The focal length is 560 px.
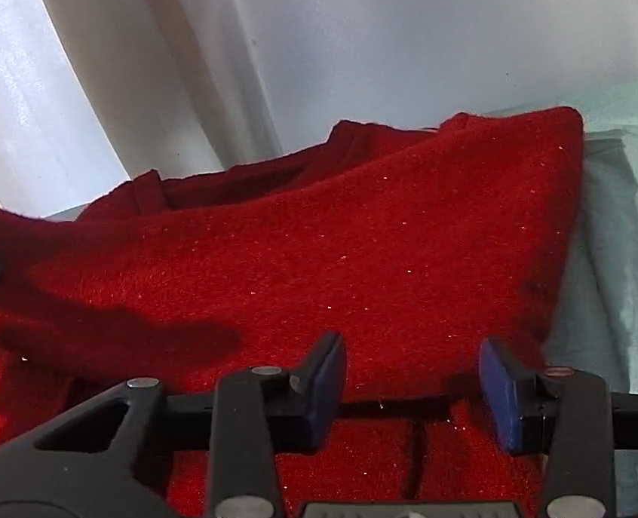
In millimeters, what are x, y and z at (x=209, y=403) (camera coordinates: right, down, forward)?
(-19, 24, 92)

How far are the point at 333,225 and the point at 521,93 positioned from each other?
211mm

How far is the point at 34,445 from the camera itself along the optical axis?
0.072 meters

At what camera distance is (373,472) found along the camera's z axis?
0.612 ft

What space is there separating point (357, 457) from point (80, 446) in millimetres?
131

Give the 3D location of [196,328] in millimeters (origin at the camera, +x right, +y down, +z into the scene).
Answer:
(-55, 31, 244)

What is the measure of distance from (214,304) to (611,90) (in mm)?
295

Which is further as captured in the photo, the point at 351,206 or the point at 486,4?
the point at 486,4

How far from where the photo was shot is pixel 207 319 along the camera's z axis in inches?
9.66

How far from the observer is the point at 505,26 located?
0.361 m

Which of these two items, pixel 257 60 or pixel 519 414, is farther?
pixel 257 60

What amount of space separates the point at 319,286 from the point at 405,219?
0.061 m

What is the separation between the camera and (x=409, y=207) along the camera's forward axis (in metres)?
0.273

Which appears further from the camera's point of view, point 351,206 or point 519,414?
point 351,206

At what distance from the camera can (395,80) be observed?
40.8 centimetres

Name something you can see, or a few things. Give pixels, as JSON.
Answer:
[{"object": "cardigan", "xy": [329, 262]}]

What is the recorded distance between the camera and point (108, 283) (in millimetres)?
304

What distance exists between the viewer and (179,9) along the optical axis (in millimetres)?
398
